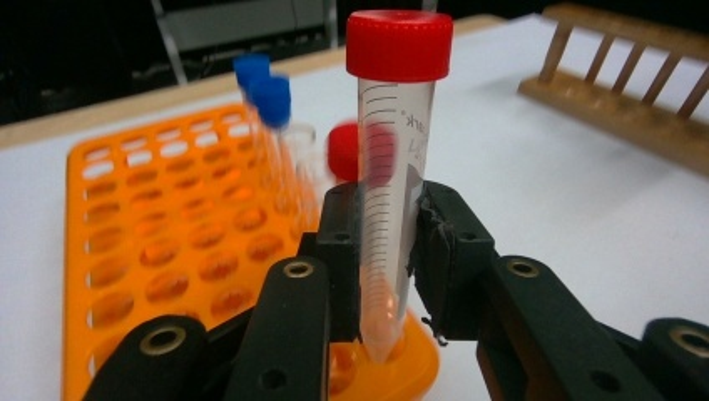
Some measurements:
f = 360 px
At what distance from the camera does the surface at x=509, y=192 appear?
a. 171 millimeters
b. 277 millimeters

b

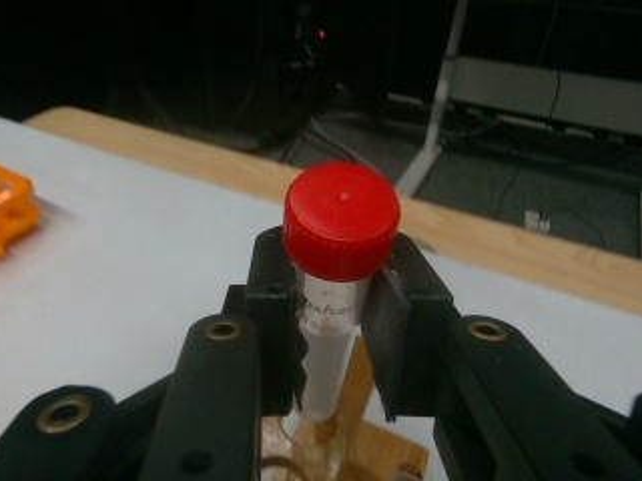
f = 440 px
At what distance from the camera does the red cap at x=342, y=221 appear?
a. 142 millimeters
b. 645 millimeters
c. 303 millimeters
d. 67 millimeters

d

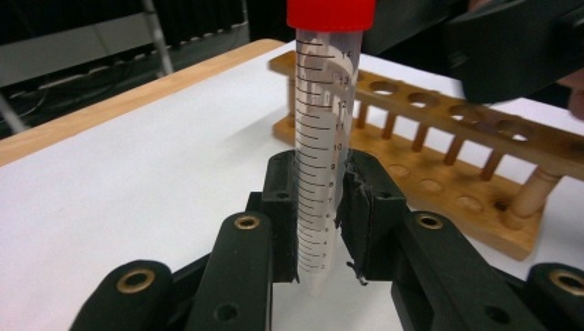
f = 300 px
At what distance from the camera does the surface at x=453, y=181 appear?
a. 382 millimeters
b. 251 millimeters
c. 108 millimeters
d. 165 millimeters

b

